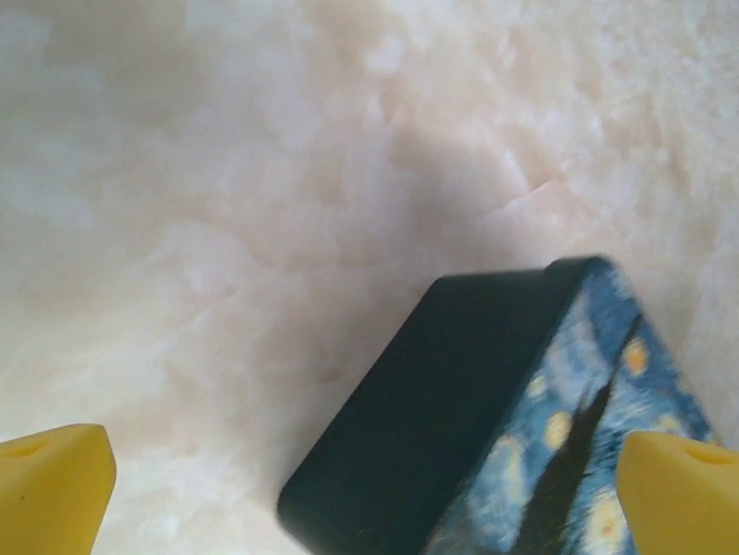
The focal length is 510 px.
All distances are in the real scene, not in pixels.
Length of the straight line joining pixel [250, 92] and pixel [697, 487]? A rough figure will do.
17 cm.
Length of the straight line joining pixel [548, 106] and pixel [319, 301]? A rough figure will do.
18 cm.
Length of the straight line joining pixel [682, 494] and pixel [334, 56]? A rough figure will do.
18 cm.
